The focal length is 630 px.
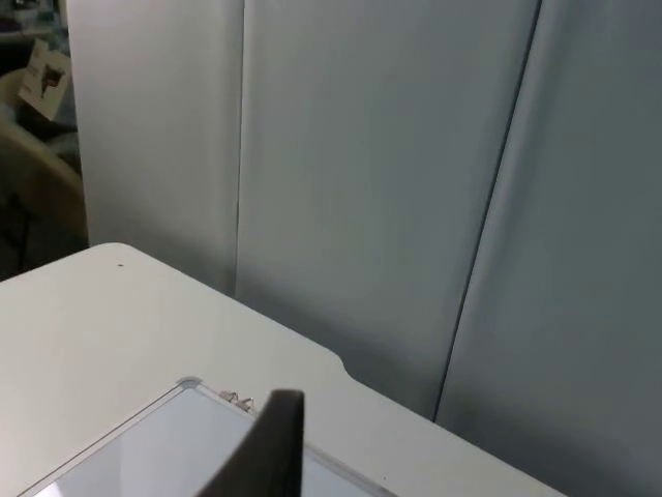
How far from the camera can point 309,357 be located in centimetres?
88.9

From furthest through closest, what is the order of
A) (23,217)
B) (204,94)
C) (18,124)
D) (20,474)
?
(23,217)
(18,124)
(204,94)
(20,474)

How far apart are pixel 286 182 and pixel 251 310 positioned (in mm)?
208

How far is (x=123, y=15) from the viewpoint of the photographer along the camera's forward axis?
0.991 metres

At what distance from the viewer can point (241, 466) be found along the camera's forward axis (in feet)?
0.281

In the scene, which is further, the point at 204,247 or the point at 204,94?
the point at 204,247

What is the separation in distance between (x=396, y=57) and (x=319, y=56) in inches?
4.52

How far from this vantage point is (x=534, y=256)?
27.71 inches

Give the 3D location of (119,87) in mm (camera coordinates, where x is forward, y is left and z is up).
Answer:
(1065, 352, 300)

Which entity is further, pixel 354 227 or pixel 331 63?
pixel 354 227

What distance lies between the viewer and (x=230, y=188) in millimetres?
990

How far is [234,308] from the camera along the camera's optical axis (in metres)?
0.975

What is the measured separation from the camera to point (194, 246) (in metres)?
1.102

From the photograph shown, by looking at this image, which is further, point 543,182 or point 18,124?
point 18,124

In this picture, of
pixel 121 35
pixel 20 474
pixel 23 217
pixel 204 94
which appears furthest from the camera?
pixel 23 217

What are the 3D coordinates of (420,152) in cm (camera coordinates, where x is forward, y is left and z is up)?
(74.7, -10.7, 13.5)

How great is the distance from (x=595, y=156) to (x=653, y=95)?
7.5 cm

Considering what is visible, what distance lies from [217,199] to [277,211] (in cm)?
13.1

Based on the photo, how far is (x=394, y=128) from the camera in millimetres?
757

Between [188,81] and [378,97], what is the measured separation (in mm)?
343

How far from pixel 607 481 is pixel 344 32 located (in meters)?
0.617

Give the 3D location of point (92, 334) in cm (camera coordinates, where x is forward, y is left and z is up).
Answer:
(87.5, 32.7, -9.4)

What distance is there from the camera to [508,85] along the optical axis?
25.69 inches
